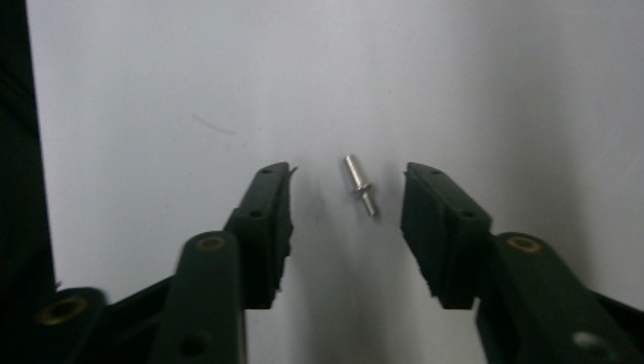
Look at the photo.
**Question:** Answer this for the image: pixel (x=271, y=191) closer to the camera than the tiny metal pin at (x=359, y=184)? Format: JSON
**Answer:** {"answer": true}

